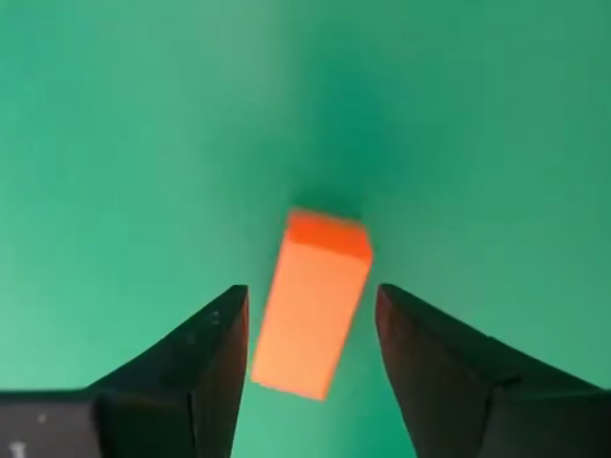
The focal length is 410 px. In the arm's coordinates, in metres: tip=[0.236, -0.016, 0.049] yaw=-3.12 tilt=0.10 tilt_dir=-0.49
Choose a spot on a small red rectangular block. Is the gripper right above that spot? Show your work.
Small red rectangular block: pixel (311, 303)
Spot straight below the gripper: (321, 279)
Error right in the image ≈ -0.003 m
Error up in the image ≈ -0.008 m
Image right, in the arm's axes = (cos(yaw), sin(yaw)) = (cos(-3.12), sin(-3.12)) = (-1.000, -0.022)
Image up, in the arm's axes = (-sin(yaw), cos(yaw)) = (0.022, -1.000)
Move = error right × image right + error up × image up = -0.003 × (-1.000, -0.022) + (-0.008) × (0.022, -1.000) = (0.003, 0.008) m
Goal = tip + move = (0.236, -0.016) + (0.003, 0.008) = (0.239, -0.008) m
Distance to move = √(0.003² + 0.008²) = 0.009 m
Lined up (within 0.02 m)? 0.009 < 0.02, so yes
